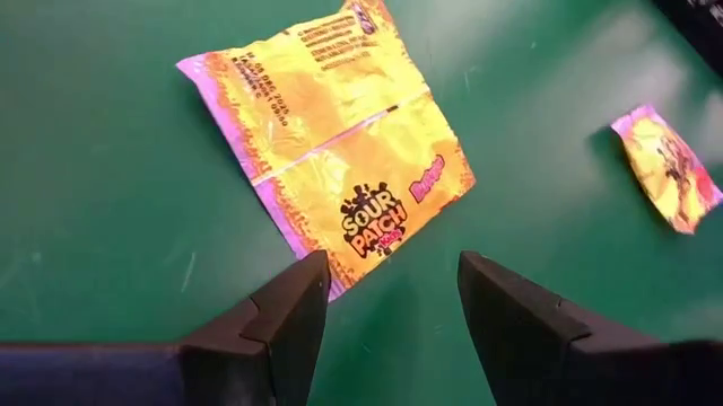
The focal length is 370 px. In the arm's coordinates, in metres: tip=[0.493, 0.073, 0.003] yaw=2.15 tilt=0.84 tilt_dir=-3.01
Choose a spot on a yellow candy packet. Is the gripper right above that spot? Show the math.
Yellow candy packet: at (340, 148)
Spot straight below the gripper: (380, 276)
Error right in the picture ≈ -0.018 m
Error up in the picture ≈ 0.038 m
Picture right, in the arm's axes = (cos(yaw), sin(yaw)) = (cos(2.15), sin(2.15)) = (-0.547, 0.837)
Picture up, in the arm's axes = (-sin(yaw), cos(yaw)) = (-0.837, -0.547)
Move = error right × picture right + error up × picture up = -0.018 × (-0.547, 0.837) + 0.038 × (-0.837, -0.547) = (-0.022, -0.036) m
Goal = tip + move = (0.493, 0.073) + (-0.022, -0.036) = (0.471, 0.037) m
Length of the move = √((-0.022)² + (-0.036)²) = 0.042 m
Lined up (within 0.02 m)? 0.042 ≥ 0.02, so no
